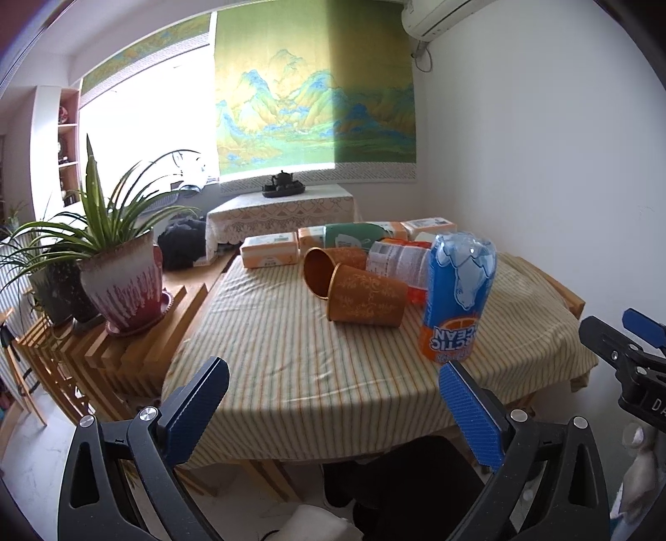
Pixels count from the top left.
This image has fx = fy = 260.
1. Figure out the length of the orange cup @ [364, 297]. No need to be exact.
4 inches
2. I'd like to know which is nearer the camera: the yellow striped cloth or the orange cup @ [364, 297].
The yellow striped cloth
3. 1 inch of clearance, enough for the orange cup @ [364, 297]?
No
